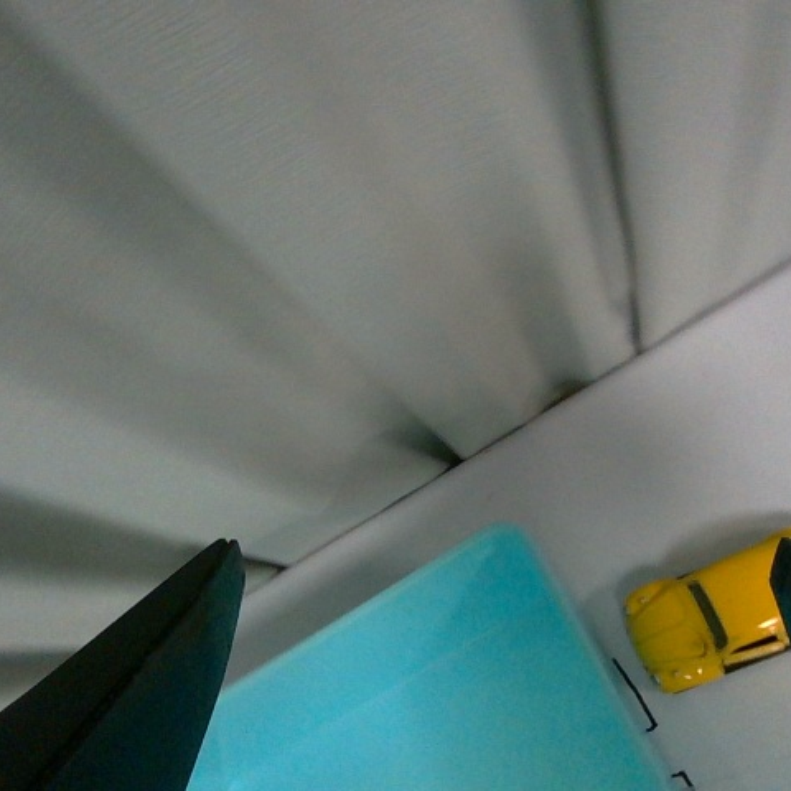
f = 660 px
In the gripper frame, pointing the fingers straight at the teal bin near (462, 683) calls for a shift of 4 mm right and 230 mm down.
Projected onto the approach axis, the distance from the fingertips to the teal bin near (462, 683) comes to 148 mm.
